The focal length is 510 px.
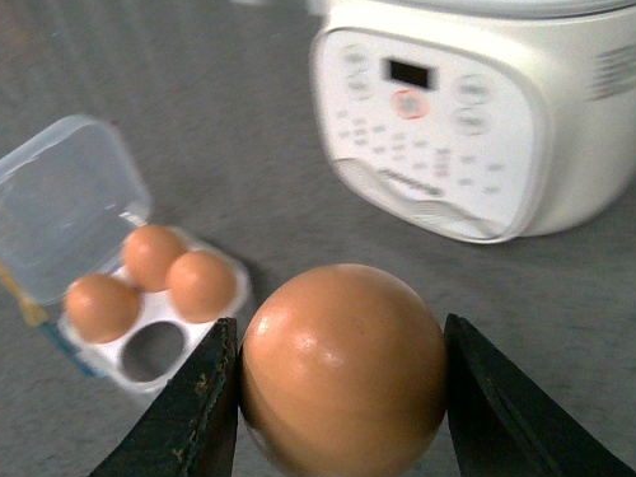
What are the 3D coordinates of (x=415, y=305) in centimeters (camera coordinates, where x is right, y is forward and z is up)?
(1.8, 9.5, -1.2)

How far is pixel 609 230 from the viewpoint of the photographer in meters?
0.32

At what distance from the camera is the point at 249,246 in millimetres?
367

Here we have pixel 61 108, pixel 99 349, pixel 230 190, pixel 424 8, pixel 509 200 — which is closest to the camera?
pixel 424 8

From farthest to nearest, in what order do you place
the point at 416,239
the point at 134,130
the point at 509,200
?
1. the point at 134,130
2. the point at 416,239
3. the point at 509,200

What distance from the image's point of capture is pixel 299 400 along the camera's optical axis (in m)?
0.08

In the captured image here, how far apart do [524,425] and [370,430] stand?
0.076ft

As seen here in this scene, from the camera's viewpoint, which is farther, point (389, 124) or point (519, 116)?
point (389, 124)

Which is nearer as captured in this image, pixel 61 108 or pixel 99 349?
pixel 99 349

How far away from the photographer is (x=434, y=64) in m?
0.24

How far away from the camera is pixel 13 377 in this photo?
1.057 ft

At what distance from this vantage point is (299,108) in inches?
18.44

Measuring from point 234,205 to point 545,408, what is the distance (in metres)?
0.34

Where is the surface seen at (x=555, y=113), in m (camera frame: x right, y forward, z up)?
(0.112, 0.242, 0.059)

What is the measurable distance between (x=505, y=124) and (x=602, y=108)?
48mm

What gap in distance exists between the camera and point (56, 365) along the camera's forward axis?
0.32m

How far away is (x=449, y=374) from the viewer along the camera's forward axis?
0.09 metres

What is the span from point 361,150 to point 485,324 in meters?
0.12

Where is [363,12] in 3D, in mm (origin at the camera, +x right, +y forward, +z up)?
(22, 249, 113)

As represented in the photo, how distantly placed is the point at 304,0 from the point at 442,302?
43.7 cm

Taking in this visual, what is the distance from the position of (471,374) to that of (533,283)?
248mm

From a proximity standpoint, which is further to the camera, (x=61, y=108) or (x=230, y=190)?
(x=61, y=108)

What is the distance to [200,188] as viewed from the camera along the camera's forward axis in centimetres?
41.7
